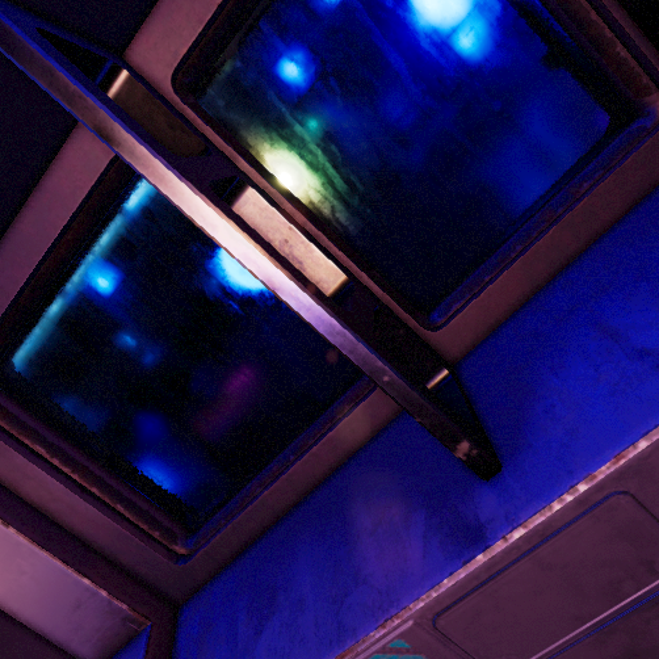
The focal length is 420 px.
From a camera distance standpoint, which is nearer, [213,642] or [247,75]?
[247,75]

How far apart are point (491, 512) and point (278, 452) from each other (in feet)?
3.10

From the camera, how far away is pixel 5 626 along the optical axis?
1.69 m

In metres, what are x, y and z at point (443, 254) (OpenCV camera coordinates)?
(0.40, -0.27, 1.49)

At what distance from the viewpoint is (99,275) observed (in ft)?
5.12

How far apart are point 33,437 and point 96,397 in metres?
0.29

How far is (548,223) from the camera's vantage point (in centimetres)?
135

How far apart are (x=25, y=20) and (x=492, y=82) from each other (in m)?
1.26

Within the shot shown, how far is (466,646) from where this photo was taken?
1.10 metres

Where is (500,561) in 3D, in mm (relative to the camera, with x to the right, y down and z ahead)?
(401, 543, 1014)

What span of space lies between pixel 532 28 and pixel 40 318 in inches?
78.4

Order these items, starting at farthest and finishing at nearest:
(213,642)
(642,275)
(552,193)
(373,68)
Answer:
(213,642), (552,193), (373,68), (642,275)

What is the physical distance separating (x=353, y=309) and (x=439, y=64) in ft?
2.79

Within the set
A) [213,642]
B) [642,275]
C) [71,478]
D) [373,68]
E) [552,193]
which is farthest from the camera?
[71,478]

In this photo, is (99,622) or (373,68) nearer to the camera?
(373,68)

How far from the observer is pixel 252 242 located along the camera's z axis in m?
0.94

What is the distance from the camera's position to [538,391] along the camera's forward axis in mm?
1148

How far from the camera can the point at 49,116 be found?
45.1 inches

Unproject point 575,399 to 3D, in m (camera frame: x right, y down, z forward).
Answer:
(0.61, 0.17, 1.06)

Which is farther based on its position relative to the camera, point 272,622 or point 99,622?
point 99,622

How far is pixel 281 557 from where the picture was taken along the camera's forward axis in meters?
1.53

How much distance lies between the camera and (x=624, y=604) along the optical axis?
1.04 m

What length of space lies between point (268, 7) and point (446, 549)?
1.64 m
